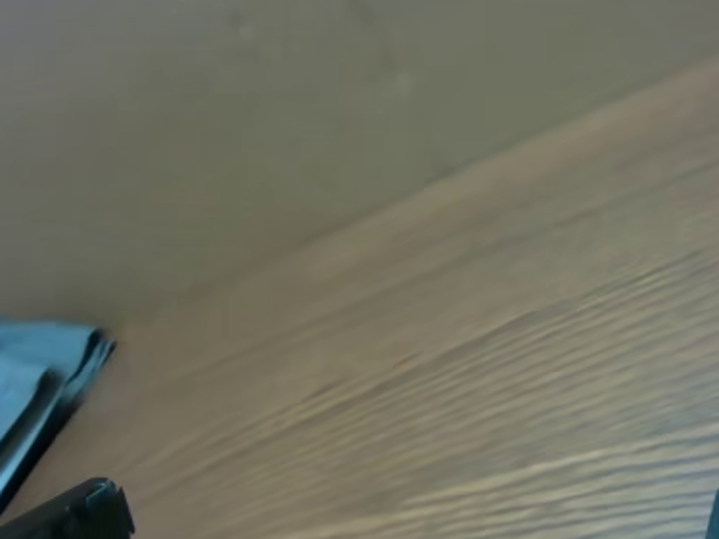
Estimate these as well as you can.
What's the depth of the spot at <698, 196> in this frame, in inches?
15.6 inches

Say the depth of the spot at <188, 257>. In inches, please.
28.8 inches

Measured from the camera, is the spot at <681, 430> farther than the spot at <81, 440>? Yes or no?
no

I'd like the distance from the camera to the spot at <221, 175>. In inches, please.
26.0 inches

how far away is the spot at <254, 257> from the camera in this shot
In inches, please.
28.3 inches

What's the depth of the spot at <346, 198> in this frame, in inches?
26.0 inches

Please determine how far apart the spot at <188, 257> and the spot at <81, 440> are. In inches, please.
8.7 inches

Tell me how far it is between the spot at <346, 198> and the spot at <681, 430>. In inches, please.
17.4 inches

